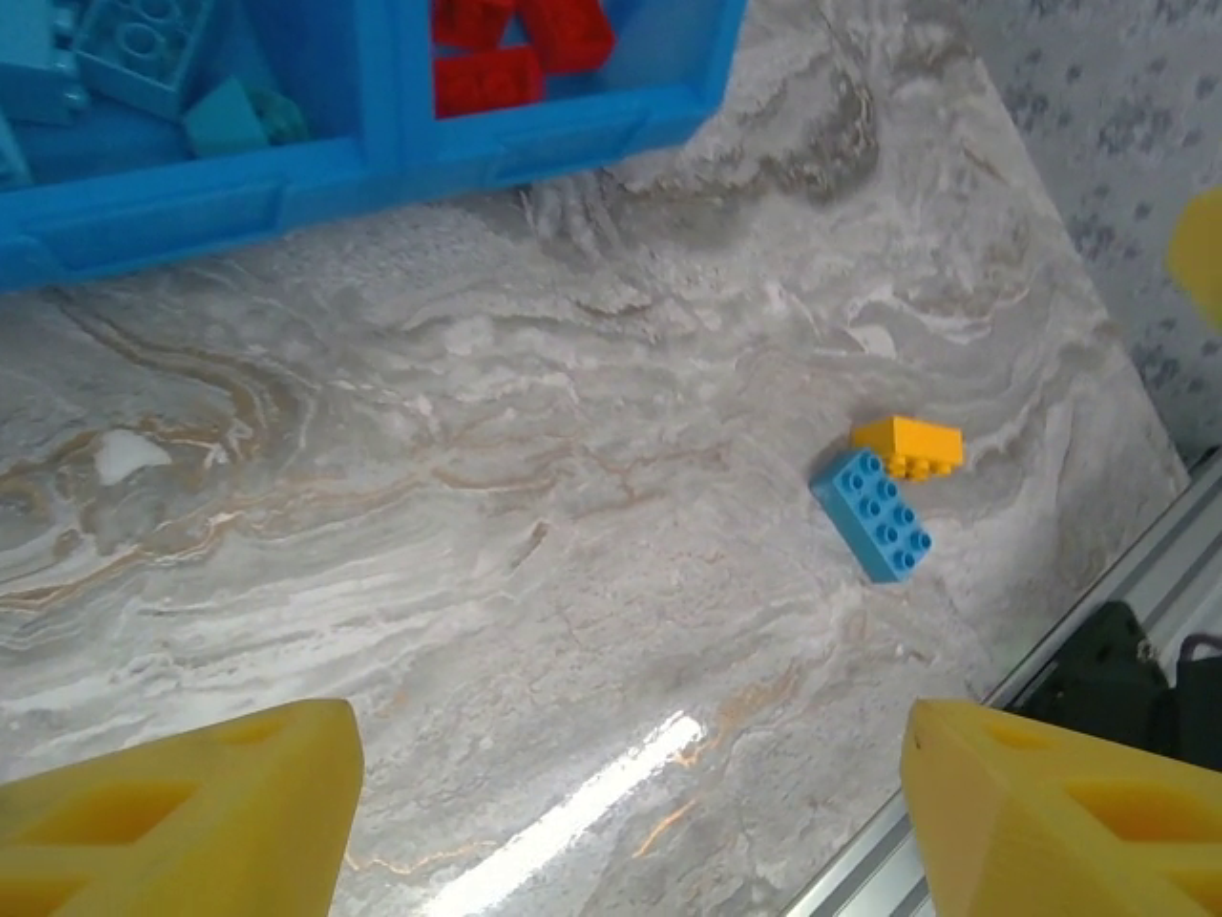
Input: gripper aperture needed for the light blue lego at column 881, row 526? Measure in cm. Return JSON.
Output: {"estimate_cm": 3.6}
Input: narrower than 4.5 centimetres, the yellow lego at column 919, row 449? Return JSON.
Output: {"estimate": true}
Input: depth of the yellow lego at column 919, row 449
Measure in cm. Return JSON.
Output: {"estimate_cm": 37.8}
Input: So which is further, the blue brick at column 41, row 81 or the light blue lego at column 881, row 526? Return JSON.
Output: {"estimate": "light blue lego"}
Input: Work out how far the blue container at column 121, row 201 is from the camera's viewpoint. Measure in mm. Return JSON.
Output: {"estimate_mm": 220}
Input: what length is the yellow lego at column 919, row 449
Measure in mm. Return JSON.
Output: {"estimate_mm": 56}
